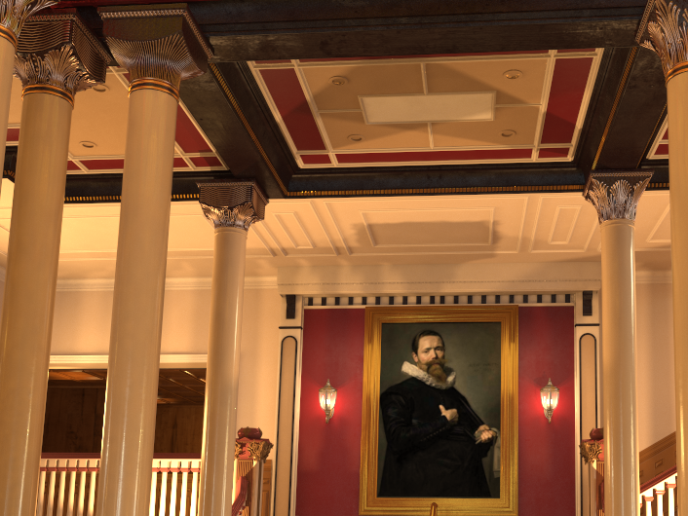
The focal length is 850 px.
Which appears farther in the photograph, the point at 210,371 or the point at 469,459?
the point at 469,459

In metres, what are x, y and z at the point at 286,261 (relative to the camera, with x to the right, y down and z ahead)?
(-0.91, 0.08, 13.98)

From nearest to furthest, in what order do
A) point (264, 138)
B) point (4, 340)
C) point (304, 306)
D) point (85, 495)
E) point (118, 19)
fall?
point (4, 340), point (118, 19), point (264, 138), point (304, 306), point (85, 495)

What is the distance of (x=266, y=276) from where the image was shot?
48.7ft

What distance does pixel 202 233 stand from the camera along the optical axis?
12.8 meters

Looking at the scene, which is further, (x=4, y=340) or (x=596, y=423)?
(x=596, y=423)

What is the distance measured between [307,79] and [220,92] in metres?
0.84

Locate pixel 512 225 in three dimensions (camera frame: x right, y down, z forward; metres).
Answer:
(2.37, -0.45, 12.00)

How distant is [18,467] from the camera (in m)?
5.90

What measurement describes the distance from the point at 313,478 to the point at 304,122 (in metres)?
6.71

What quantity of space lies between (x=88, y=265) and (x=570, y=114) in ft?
29.3

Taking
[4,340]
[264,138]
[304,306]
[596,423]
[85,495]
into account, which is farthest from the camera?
[85,495]

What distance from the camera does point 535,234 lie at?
12.3 m

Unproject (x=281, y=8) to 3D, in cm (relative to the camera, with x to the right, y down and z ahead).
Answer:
(-49, -188, 686)

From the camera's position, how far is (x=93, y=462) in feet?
34.3

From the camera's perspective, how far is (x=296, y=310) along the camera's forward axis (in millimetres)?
14304

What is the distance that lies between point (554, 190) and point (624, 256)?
1249 millimetres

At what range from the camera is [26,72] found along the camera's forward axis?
6765mm

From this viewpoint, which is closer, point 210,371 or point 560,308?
point 210,371

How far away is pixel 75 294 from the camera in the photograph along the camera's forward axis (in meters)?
15.4

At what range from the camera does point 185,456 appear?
10320mm

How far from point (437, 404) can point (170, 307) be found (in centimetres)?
501

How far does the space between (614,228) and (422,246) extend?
14.4 feet
